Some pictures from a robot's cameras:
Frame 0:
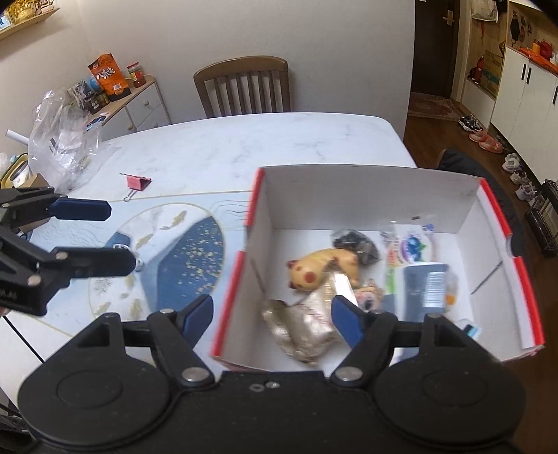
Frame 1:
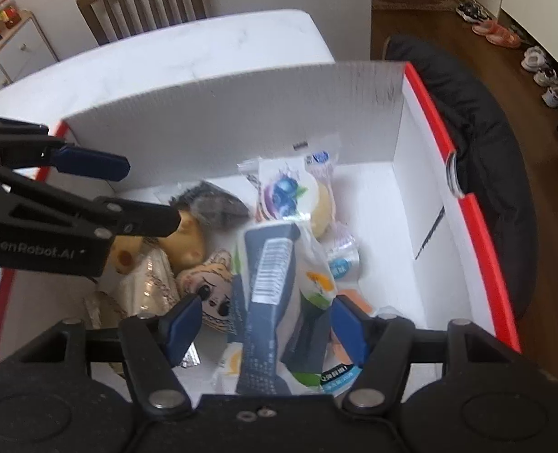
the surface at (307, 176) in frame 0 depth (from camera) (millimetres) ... 282
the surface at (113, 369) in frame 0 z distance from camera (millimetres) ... 51
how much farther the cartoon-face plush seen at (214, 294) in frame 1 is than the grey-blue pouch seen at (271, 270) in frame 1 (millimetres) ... 58
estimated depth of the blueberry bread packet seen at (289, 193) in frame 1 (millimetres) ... 235
